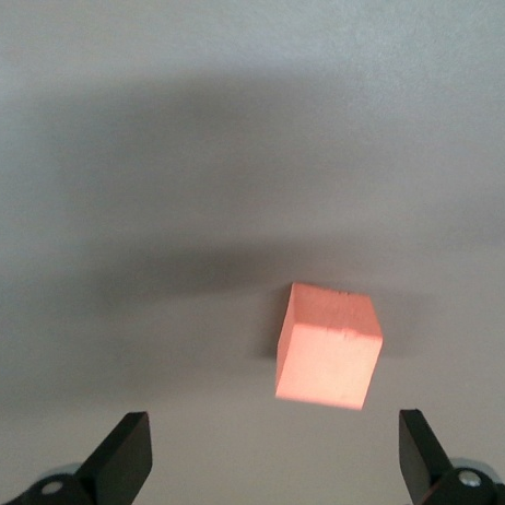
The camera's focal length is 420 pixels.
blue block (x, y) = Not in frame
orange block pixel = <329, 347>
